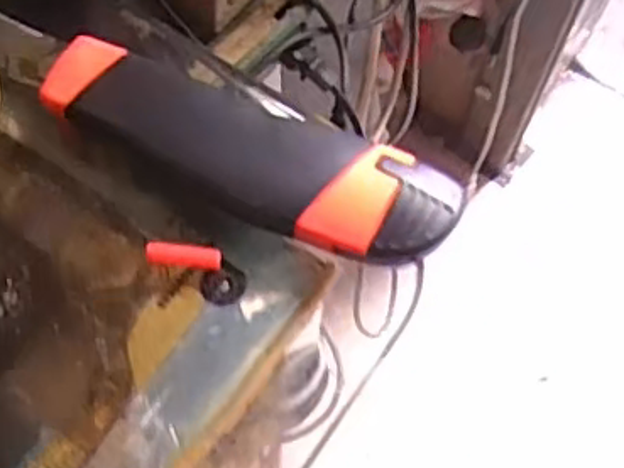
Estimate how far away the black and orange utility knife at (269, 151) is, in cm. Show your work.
Opposite edges: (42, 82), (451, 233)
Real span across the line of sight ≈ 14.4 cm
Span in pixels = sqrt((451 - 42)^2 + (233 - 82)^2) = 436 px
Focal length ≈ 940 px
Distance = focal length * real span / span in pixels = 940 * 14.4 / 436 = 31.0 cm
